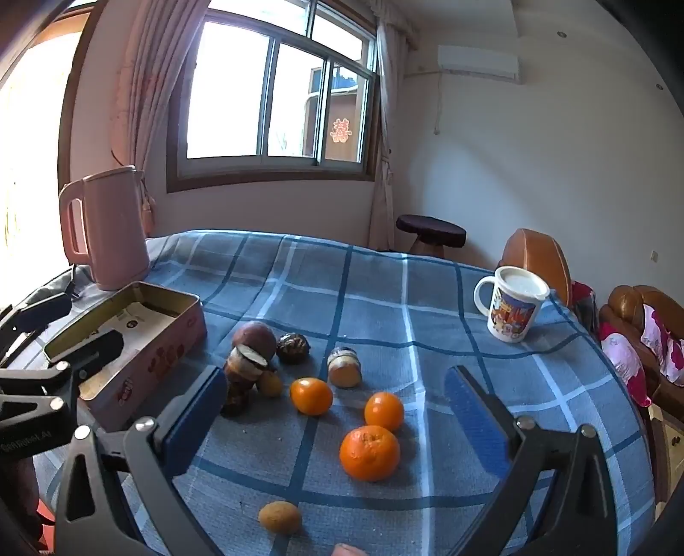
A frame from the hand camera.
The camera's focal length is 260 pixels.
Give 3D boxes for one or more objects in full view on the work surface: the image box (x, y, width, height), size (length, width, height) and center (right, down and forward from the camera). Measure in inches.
1. orange tangerine: [339, 425, 61, 57], [1.7, 1.5, 1.3], [0.8, 5.4, 6.5] in
2. small brown potato: [256, 370, 27, 28], [0.9, 0.7, 0.8], [-2.7, 4.1, 9.0] in

